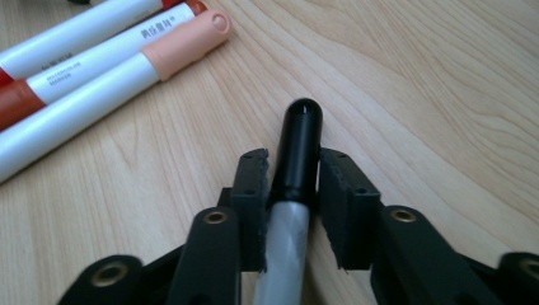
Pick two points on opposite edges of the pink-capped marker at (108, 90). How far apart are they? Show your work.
Actual size ≈ 1.4 cm
Edges: (100, 76), (118, 105)
Size in the image = sqrt((118 - 100)^2 + (105 - 76)^2) = 34 px
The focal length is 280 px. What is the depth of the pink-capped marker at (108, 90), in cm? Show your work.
Distance = focal length * actual size / size in the image = 280 * 1.4 / 34 = 11.5 cm
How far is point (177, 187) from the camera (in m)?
0.113
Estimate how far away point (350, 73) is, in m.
0.139
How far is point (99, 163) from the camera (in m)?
0.118
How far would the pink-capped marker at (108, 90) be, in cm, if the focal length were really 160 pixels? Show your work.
Distance = focal length * actual size / size in the image = 160 * 1.4 / 34 = 6.6 cm
